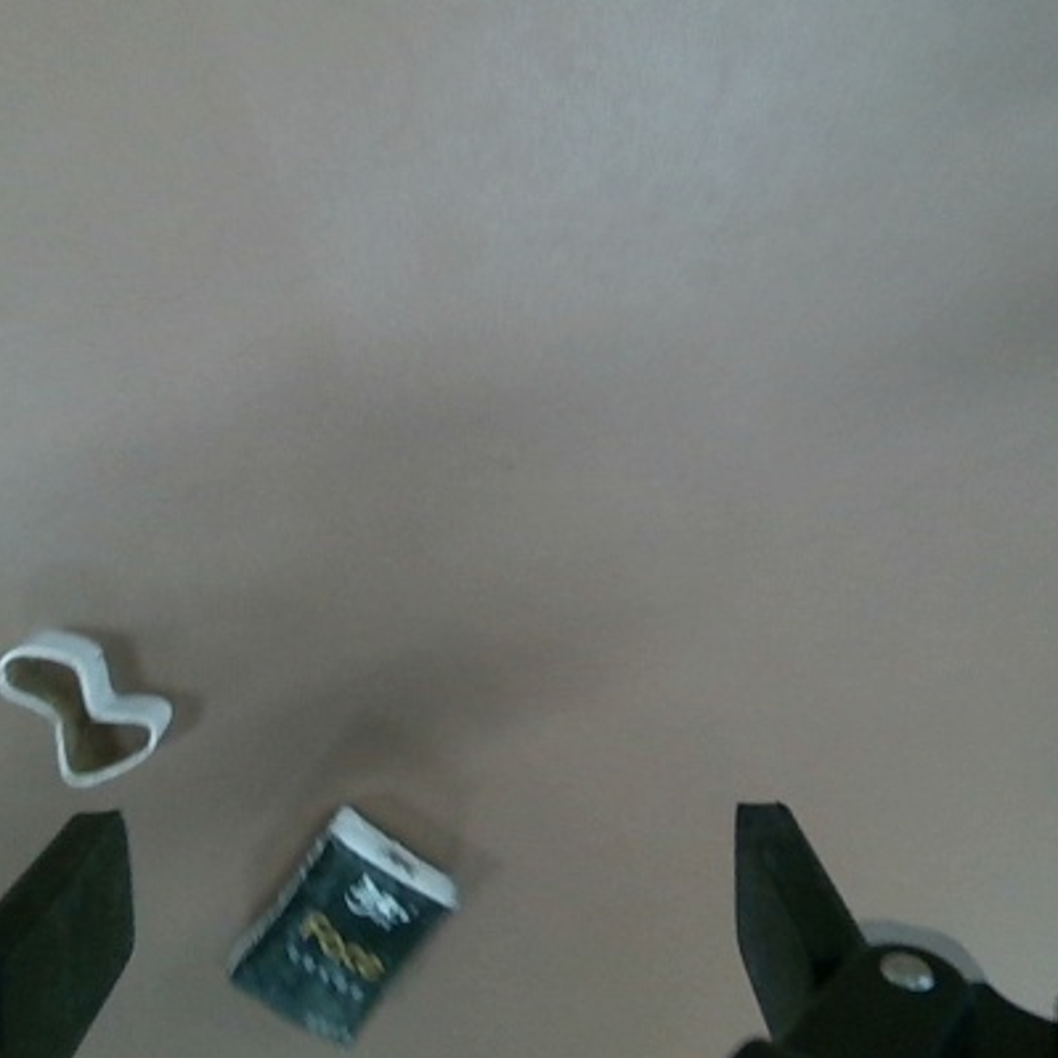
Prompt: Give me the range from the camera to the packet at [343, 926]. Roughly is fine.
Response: Roughly 38 centimeters.

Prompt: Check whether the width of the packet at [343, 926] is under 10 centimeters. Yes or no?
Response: yes

